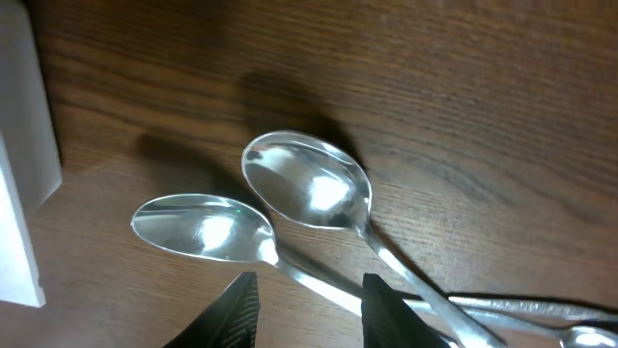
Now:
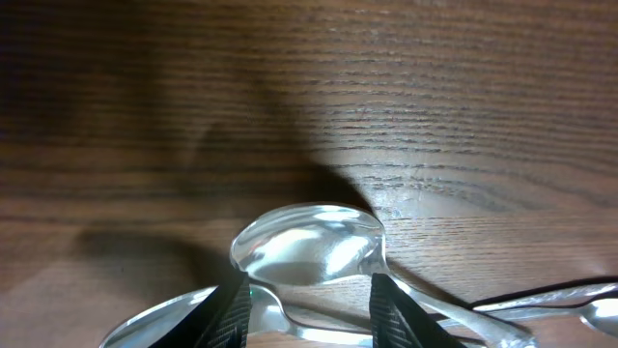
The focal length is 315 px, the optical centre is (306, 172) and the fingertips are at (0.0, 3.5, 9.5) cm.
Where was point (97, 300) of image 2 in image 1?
[137, 195]
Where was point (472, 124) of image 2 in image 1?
[459, 110]
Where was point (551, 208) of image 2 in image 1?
[529, 209]
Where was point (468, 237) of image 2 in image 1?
[448, 219]
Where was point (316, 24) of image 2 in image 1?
[340, 4]
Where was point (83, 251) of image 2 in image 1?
[139, 151]
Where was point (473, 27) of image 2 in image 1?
[463, 26]
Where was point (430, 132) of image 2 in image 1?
[421, 110]
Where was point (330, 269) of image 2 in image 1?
[316, 205]
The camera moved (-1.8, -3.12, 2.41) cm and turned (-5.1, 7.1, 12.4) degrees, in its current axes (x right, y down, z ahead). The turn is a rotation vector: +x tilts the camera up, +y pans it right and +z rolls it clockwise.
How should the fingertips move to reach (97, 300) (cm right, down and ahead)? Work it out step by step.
Same point in image 1: (137, 195)
Lens distortion: small
With the camera's turn undone = (137, 195) rotated by (5.1, -7.1, -12.4) degrees = (92, 210)
Shift in y = 210 - 300 = -90 px
Pixels from centre = 210 - 172 = 38 px
Depth = (focal length * move down - pixels from centre * move ahead) / shift = (315 * (-3.12) - 38 * 2.41) / (-90) = (-982.8 - 91.58) / (-90) = -1074.38 / (-90) = 11.9 cm
Right of the camera = (x - centre x) * depth / focal length = (97 - 306) * 11.9 / 315 = -7.9 cm
Down from the camera = (y - centre y) * depth / focal length = (300 - 172) * 11.9 / 315 = 4.8 cm
Offset = (right, down, depth) - fingertips = (-7.9, 4.8, 11.9) - (0.0, 3.5, 9.5) = (-7.9, 1.3, 2.4) cm
Would the fingertips close on that exact spot? no
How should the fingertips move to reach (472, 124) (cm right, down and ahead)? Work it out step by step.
Same point in image 1: (459, 110)
Lens distortion: small
With the camera's turn undone = (459, 110) rotated by (5.1, -7.1, -12.4) degrees = (398, 57)
Shift in x = 398 - 472 = -74 px
Pixels from centre = 398 - 306 = 92 px
Depth = (focal length * move right - pixels from centre * move ahead) / shift = (315 * (-1.8) - 92 * 2.41) / (-74) = (-567 - 221.72) / (-74) = -788.72 / (-74) = 10.7 cm
Right of the camera = (x - centre x) * depth / focal length = (472 - 306) * 10.7 / 315 = 5.6 cm
Down from the camera = (y - centre y) * depth / focal length = (124 - 172) * 10.7 / 315 = -1.6 cm
Offset = (right, down, depth) - fingertips = (5.6, -1.6, 10.7) - (0.0, 3.5, 9.5) = (5.6, -5.1, 1.2) cm
Would the fingertips close on that exact spot? no
